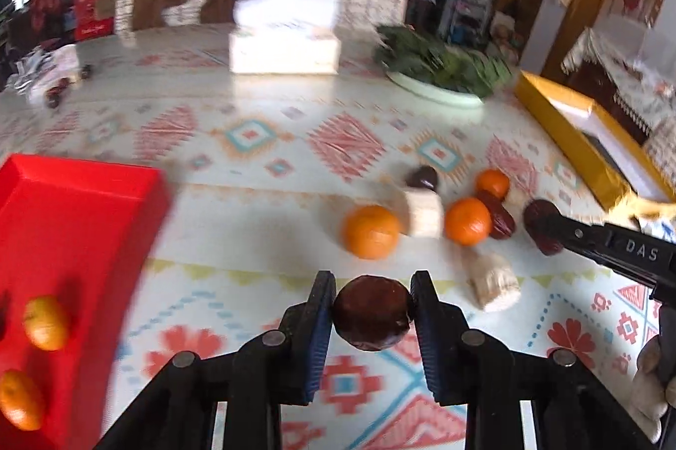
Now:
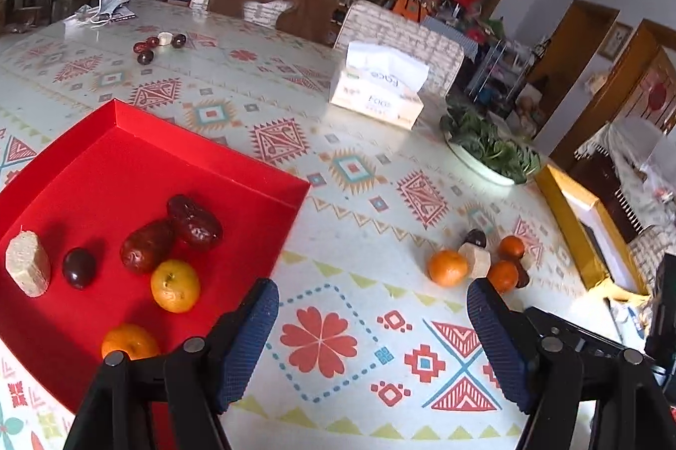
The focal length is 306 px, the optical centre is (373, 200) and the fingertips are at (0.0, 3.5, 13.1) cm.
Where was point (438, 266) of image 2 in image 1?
[354, 230]
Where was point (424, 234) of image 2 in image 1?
[343, 190]
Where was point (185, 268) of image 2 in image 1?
[42, 302]
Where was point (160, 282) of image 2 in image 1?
[26, 322]
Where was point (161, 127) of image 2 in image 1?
[42, 162]
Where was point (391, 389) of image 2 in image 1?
[290, 430]
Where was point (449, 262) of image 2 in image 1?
[366, 222]
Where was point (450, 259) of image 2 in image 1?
[364, 217]
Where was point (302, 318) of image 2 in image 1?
[166, 342]
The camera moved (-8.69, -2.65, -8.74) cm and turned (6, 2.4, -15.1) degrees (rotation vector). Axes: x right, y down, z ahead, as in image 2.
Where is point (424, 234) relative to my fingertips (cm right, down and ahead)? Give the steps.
Match in image 1: (343, 190)
Lens distortion: small
Corrected for the turn = (343, 190) rotated by (-6, -2.4, 15.1) degrees = (330, 213)
Disparity in x = 330 - 424 = -94 px
Pixels from centre = 330 - 373 = -43 px
Depth = (focal length · move right - pixels from centre · move ahead) / disparity = (306 · (-8.69) - (-43) · (-8.74)) / (-94) = (-2659.14 - 375.82) / (-94) = -3034.96 / (-94) = 32.3 cm
Right of the camera = (x - centre x) · depth / focal length = (424 - 373) · 32.3 / 306 = 5.4 cm
Down from the camera = (y - centre y) · depth / focal length = (234 - 200) · 32.3 / 306 = 3.6 cm
Offset = (right, down, depth) - fingertips = (5.4, 3.6, 32.3) - (0.0, 3.5, 13.1) = (5.4, 0.1, 19.2) cm
Would closing now pinch that exact spot? no
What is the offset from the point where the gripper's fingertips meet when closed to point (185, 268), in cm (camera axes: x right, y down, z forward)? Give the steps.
Match in image 1: (42, 302)
Lens distortion: too large to triangulate
Estimated depth ≈ 15.9 cm
Right of the camera ≈ -11.6 cm
Down from the camera ≈ 4.2 cm
Offset = (right, down, depth) - fingertips = (-11.6, 4.2, 15.9) - (0.0, 3.5, 13.1) = (-11.6, 0.7, 2.8) cm
Would closing now pinch that exact spot? no
